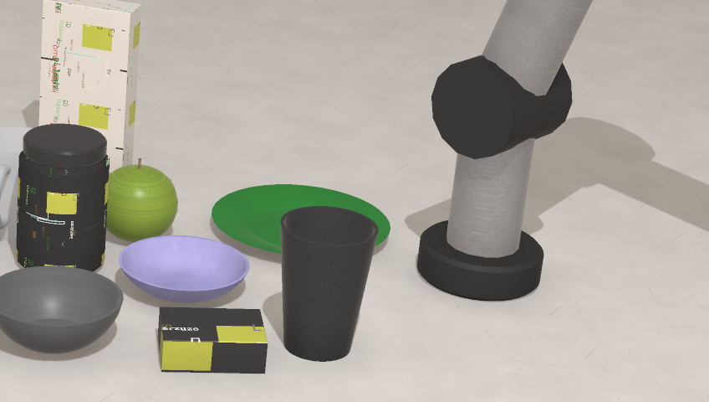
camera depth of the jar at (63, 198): 1.58 m.
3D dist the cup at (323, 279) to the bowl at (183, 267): 0.22 m.
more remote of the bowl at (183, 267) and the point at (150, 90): The point at (150, 90).
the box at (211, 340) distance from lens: 1.47 m.
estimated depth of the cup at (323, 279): 1.48 m.
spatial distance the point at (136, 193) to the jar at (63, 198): 0.10 m.
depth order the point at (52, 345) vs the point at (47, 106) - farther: The point at (47, 106).
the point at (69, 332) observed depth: 1.45 m.
